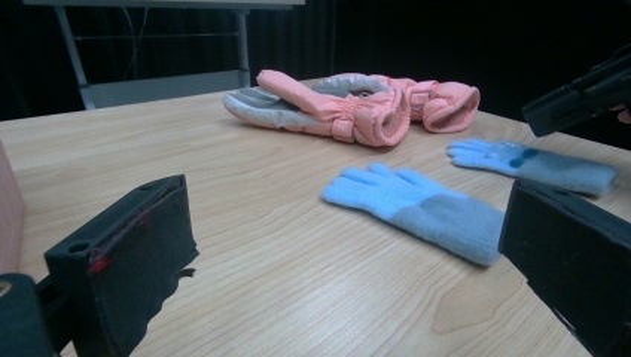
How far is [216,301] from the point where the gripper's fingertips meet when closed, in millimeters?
94

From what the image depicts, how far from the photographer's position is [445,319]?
0.157 m

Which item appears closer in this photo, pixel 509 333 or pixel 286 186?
pixel 509 333

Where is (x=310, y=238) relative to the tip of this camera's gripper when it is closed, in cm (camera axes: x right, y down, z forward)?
(-1.3, 3.1, 9.5)

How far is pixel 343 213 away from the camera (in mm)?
234

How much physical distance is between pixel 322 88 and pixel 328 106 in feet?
0.329

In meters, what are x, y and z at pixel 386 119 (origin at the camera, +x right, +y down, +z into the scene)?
(0.070, -0.059, 0.321)

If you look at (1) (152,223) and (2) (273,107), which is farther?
(2) (273,107)

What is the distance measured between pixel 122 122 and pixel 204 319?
32.4 cm

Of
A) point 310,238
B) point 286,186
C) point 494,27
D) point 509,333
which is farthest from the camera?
point 494,27

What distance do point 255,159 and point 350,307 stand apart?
0.600ft

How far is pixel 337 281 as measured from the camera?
0.176 meters

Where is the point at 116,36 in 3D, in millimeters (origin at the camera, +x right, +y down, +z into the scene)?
(-926, -664, 1492)

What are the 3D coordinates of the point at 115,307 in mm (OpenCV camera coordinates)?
(-40, 26, 64)

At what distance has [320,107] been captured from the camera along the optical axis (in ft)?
1.104

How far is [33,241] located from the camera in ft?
0.646

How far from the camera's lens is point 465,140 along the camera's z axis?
1.214 ft

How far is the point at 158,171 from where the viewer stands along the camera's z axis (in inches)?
11.08

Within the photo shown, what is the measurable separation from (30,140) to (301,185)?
0.971ft

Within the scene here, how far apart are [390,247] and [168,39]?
5.843 feet

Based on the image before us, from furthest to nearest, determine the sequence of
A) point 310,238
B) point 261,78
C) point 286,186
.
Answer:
1. point 261,78
2. point 286,186
3. point 310,238

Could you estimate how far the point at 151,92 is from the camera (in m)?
1.512

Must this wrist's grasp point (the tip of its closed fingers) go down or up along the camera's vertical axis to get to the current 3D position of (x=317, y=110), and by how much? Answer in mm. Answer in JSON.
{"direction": "up", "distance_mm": 78}

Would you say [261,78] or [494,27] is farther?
[494,27]

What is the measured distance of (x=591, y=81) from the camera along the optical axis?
10.53 inches

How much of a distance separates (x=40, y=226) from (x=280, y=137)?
0.220 m

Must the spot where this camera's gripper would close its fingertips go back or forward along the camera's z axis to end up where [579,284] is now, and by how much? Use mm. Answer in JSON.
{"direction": "back", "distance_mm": 49}
